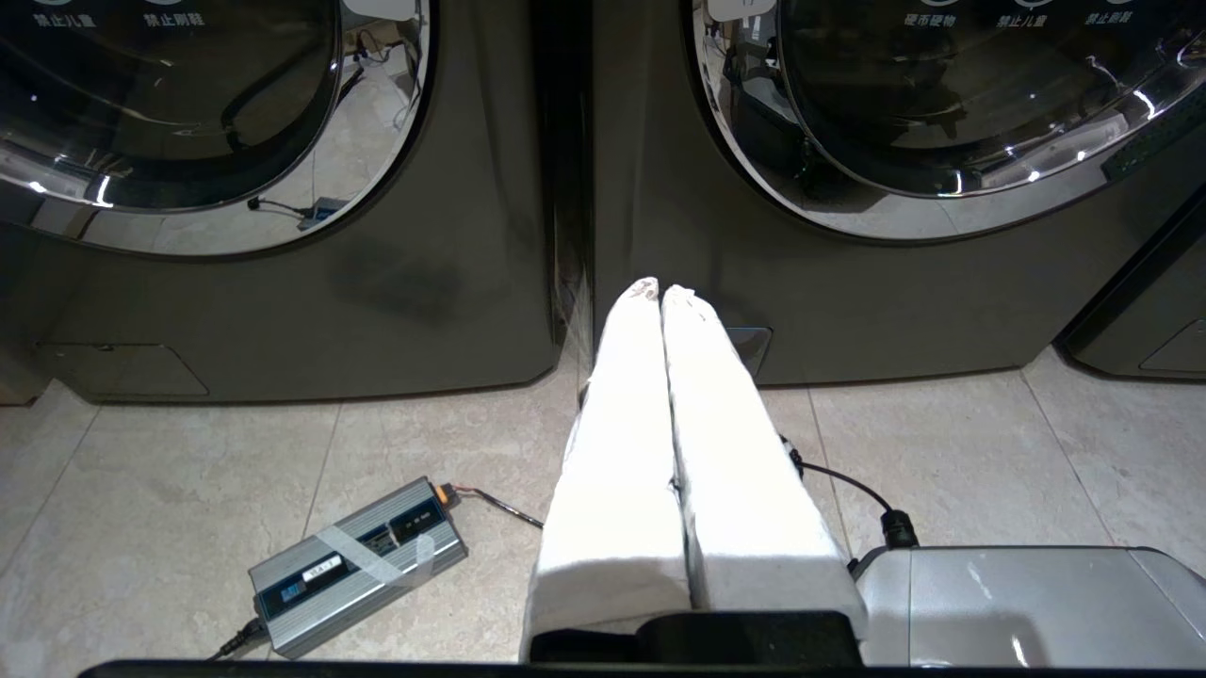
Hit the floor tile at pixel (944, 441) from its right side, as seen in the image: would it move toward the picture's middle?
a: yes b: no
a

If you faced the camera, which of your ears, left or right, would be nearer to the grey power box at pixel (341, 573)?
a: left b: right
b

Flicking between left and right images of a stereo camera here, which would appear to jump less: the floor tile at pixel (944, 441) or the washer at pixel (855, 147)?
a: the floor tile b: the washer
a

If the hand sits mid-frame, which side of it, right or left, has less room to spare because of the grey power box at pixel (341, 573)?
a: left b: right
a

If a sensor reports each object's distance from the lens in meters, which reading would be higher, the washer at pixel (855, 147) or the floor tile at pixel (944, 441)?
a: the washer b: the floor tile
b

